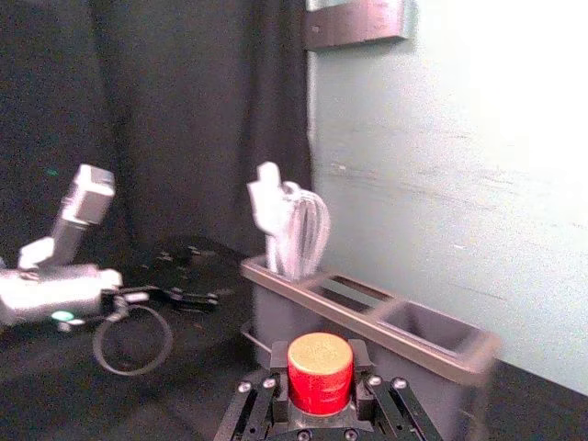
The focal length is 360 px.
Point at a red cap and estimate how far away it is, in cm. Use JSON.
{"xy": [329, 390], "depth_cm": 13.4}
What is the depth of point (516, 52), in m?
0.650
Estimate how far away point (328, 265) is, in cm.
106.5
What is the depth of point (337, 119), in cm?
93.9
